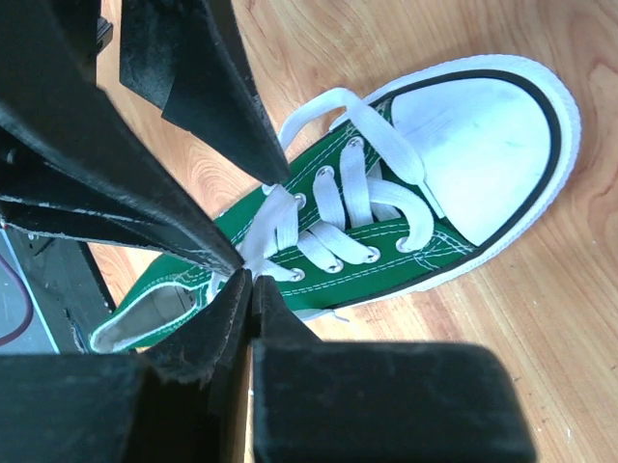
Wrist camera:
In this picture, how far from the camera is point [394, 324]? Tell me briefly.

0.238 m or so.

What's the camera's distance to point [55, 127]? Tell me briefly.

It's 0.079 m away.

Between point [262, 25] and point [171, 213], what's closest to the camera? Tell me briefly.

Going with point [171, 213].

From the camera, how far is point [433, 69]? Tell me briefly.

Around 0.173 m.

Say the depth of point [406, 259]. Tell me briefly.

That's 0.187 m.

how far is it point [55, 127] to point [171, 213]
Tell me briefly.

~0.041 m

